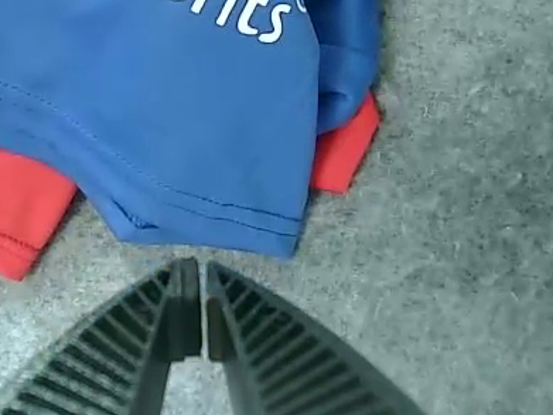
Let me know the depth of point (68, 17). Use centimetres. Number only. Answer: 19.6
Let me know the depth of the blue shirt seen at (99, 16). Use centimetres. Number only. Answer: 19.3
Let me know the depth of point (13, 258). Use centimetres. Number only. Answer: 26.6
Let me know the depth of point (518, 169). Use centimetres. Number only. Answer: 26.9
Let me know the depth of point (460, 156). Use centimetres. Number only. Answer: 27.1
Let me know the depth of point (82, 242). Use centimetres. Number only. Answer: 28.0
